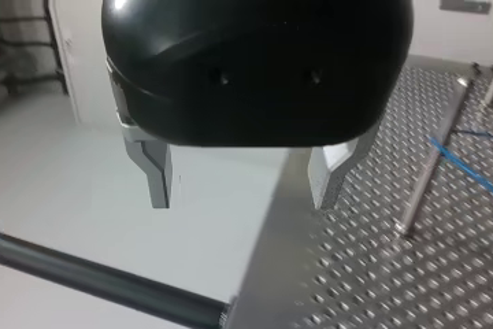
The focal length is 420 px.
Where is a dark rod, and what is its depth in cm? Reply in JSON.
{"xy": [73, 269], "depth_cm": 39.6}
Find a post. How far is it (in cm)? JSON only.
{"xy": [427, 170], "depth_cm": 35.9}
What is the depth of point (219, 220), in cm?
136.0
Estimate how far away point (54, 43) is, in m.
1.808
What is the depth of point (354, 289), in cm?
35.0
